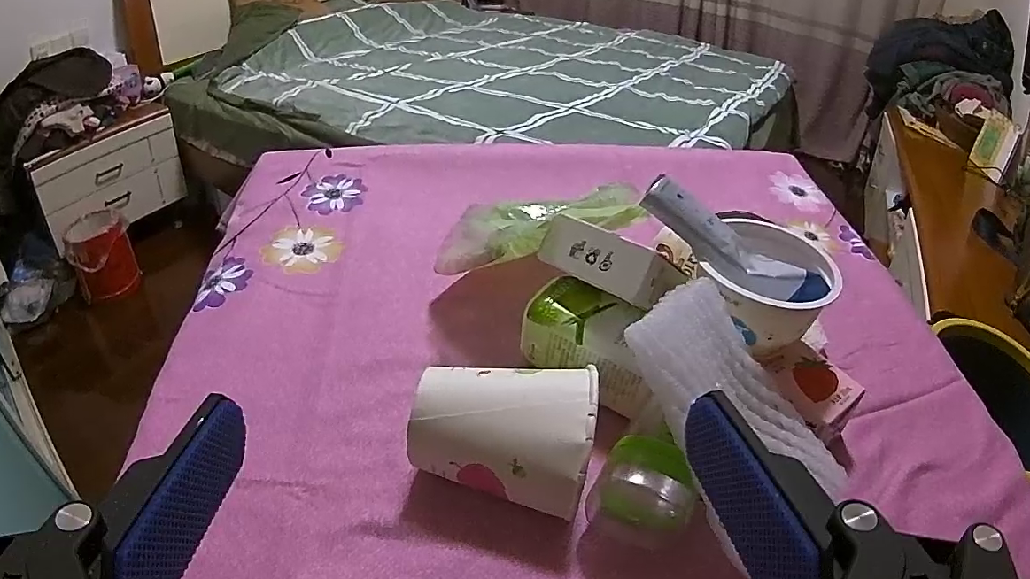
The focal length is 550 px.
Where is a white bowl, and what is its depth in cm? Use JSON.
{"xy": [775, 322], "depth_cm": 24.3}
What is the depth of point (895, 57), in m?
1.67
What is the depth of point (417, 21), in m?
2.39
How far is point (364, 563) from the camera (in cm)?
22.6
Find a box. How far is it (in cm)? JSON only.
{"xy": [618, 266], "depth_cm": 28.8}
